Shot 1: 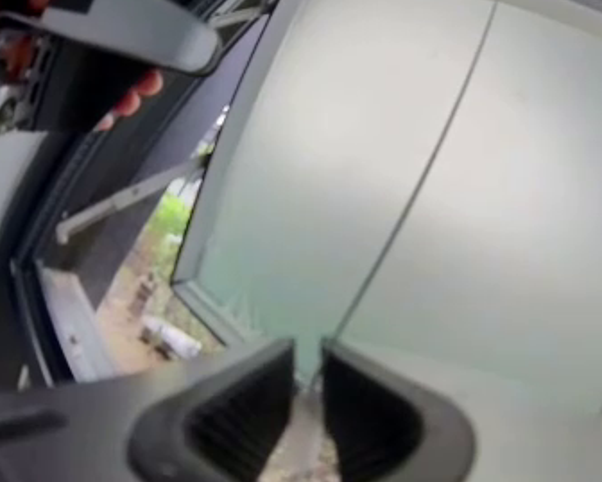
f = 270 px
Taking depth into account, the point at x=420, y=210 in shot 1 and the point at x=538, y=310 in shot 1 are 20.7 cm apart.
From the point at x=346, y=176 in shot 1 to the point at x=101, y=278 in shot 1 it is 54.7 cm.
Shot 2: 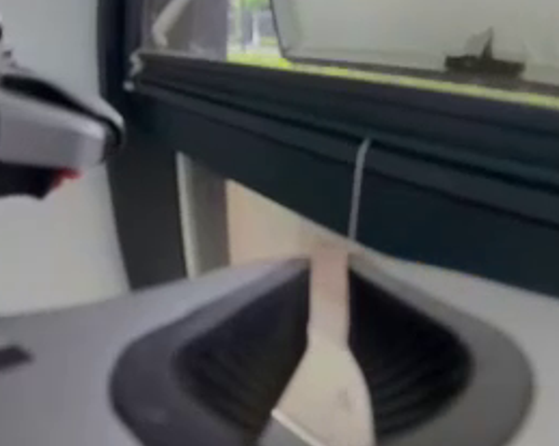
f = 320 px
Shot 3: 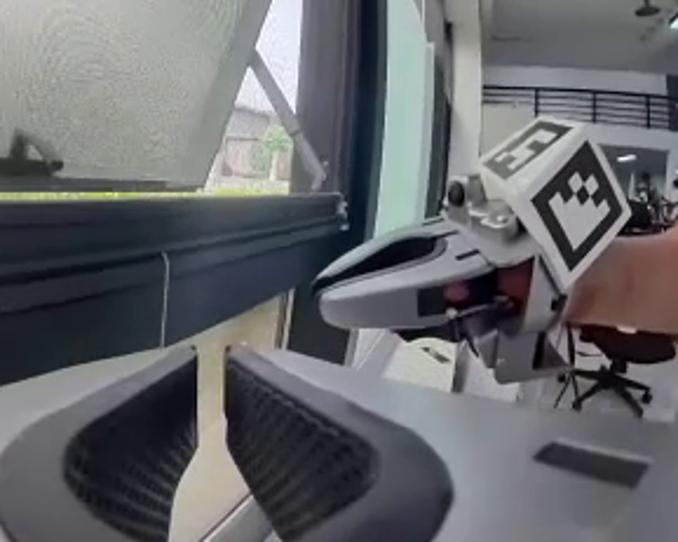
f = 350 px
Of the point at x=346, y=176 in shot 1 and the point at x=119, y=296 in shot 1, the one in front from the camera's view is the point at x=346, y=176 in shot 1.
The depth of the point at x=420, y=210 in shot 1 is 34.9 cm.
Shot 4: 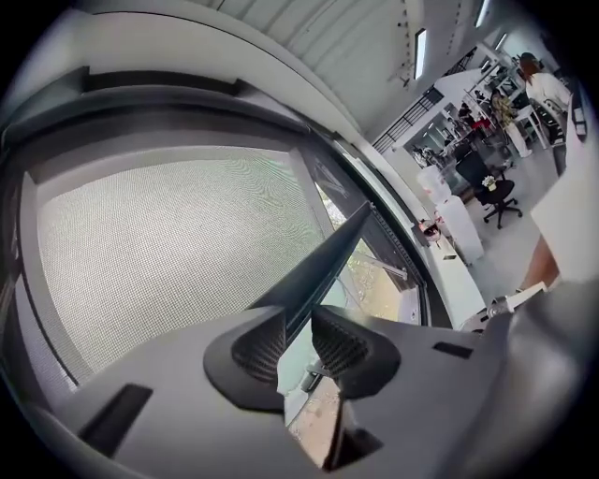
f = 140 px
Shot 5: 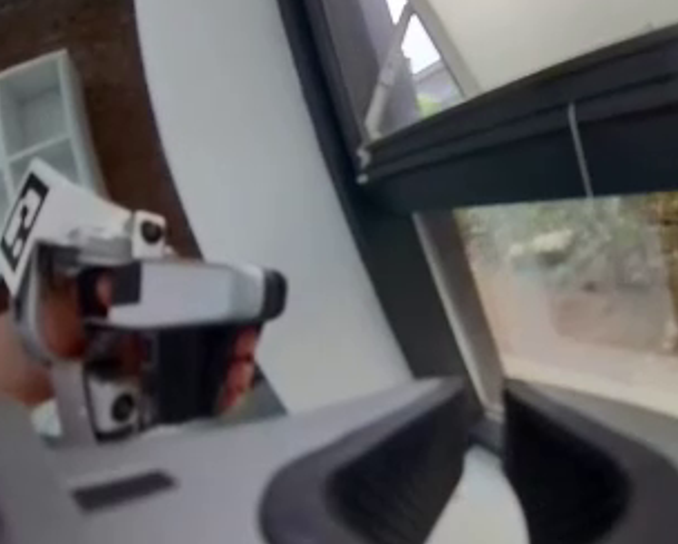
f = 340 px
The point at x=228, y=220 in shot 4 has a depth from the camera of 31.0 cm.
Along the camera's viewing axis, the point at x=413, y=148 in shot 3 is 191.6 cm out.
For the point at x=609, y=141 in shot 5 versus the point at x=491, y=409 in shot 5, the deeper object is the point at x=491, y=409 in shot 5.
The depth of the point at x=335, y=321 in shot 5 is 64.8 cm.
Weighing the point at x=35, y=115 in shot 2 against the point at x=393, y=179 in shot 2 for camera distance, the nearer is the point at x=35, y=115 in shot 2.
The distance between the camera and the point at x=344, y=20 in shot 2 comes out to 48.5 cm.
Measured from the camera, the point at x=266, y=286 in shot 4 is 34.0 cm away.
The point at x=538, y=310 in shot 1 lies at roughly 27.7 cm from the camera.
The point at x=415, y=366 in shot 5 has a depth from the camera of 69.2 cm.
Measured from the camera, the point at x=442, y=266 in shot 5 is 69.0 cm away.
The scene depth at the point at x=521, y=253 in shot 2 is 16.4 cm.
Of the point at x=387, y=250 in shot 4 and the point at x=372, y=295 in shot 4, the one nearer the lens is the point at x=387, y=250 in shot 4.
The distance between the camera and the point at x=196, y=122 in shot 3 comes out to 59.9 cm.
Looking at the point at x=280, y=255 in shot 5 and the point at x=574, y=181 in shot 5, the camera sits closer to the point at x=574, y=181 in shot 5.
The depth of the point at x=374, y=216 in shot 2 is 22.7 cm.
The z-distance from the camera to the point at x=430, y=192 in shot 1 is 34.0 cm.
